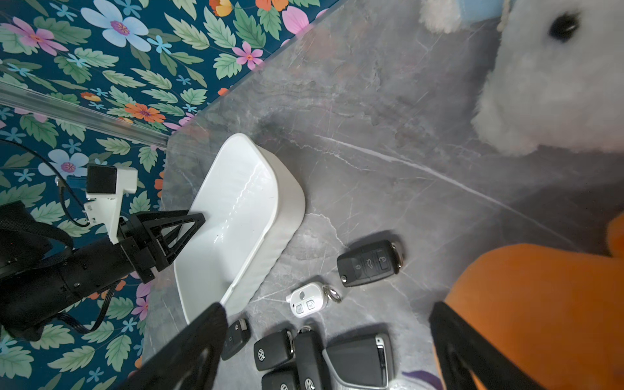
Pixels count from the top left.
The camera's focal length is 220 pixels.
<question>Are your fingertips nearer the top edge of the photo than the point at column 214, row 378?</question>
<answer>Yes.</answer>
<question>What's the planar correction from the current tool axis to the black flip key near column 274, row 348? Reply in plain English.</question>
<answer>That's 5.8 cm to the left and 19.7 cm down.</answer>
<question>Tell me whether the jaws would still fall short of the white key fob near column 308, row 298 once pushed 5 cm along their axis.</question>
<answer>yes</answer>
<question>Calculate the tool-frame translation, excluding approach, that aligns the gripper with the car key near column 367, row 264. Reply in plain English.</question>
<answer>The sideways and vertical offset from the gripper's axis to the car key near column 367, row 264 is 4.6 cm to the right and 7.1 cm down.</answer>
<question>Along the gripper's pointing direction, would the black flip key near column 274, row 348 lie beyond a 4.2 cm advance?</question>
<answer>yes</answer>
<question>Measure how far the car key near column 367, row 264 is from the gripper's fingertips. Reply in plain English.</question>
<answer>Approximately 13.2 cm.</answer>
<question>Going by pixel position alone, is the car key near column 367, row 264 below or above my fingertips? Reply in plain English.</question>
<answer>The car key near column 367, row 264 appears above the fingertips in the photo.</answer>
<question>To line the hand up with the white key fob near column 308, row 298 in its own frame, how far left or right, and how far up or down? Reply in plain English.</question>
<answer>To center the white key fob near column 308, row 298 on the tool axis, the gripper moves 1.4 cm to the left and 13.0 cm down.</answer>
